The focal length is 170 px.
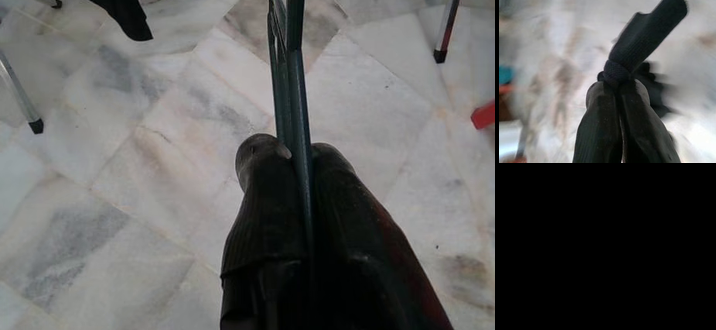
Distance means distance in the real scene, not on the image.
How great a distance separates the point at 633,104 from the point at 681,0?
0.052m

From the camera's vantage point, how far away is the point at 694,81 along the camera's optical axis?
2.708 ft

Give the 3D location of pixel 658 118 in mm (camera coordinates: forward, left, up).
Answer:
(67, -20, -15)

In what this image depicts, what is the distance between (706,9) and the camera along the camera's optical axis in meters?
0.834

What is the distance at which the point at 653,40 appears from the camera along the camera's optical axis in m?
0.078

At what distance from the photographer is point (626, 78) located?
0.275 feet

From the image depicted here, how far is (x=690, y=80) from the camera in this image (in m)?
0.832

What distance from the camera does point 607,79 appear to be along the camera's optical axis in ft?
0.277

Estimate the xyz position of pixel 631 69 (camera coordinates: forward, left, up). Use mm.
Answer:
(85, -13, 6)

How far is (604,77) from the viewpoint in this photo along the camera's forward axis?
0.286 feet

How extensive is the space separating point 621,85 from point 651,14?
3.7 cm

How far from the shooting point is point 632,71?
86 millimetres

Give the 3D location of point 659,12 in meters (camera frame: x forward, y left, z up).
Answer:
(0.075, -0.024, 0.032)

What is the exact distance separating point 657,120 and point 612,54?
0.039m

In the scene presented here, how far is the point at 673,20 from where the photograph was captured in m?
0.074
